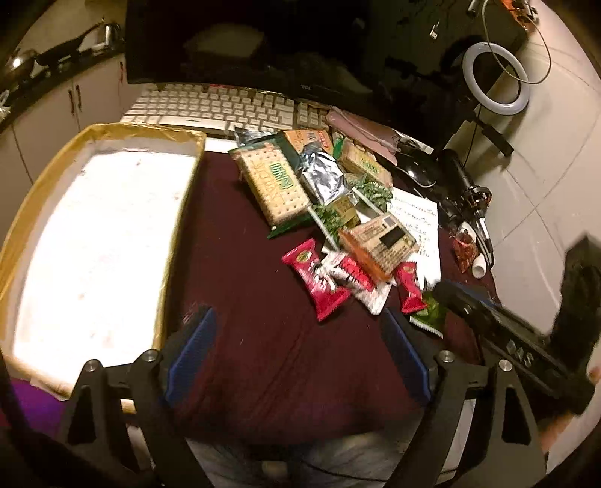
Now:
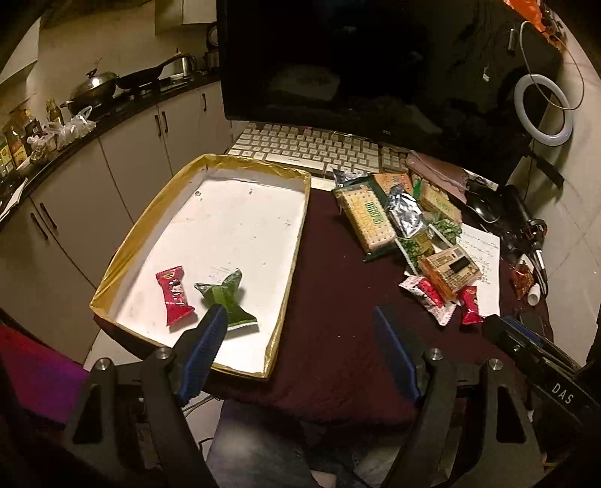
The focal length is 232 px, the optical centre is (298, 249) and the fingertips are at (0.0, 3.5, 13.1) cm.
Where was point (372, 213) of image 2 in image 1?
[278, 176]
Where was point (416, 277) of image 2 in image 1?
[337, 254]
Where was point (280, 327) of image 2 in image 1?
[160, 332]
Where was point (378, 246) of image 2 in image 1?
[286, 218]
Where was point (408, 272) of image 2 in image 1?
[327, 248]
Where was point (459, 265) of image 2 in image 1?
[391, 237]
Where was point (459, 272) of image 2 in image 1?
[393, 246]
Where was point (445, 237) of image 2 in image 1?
[373, 203]
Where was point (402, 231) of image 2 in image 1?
[318, 197]
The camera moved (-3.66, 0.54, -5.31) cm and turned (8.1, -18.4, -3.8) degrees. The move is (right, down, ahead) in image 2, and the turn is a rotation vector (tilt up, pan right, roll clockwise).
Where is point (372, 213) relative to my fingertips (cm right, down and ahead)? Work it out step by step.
In image 1: (278, 176)
Lens distortion: too large to triangulate
Depth by eye ≈ 28.2 cm
Right of the camera ≈ 9.4 cm
Down from the camera ≈ -4.6 cm
From the fingertips = (right, down, depth) − fingertips = (9.4, -4.6, 28.2) − (0.0, 3.5, 13.1) = (9.4, -8.1, 15.1) cm
Between the fingers? no
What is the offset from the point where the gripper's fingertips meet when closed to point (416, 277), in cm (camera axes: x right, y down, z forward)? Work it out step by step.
In image 1: (337, 254)
Lens distortion: too large to triangulate
Depth by eye ≈ 24.8 cm
Right of the camera ≈ 14.0 cm
Down from the camera ≈ 3.3 cm
From the fingertips = (right, down, depth) − fingertips = (14.0, 3.3, 24.8) − (0.0, 3.5, 13.1) = (14.0, -0.2, 11.7) cm
Between the fingers? no
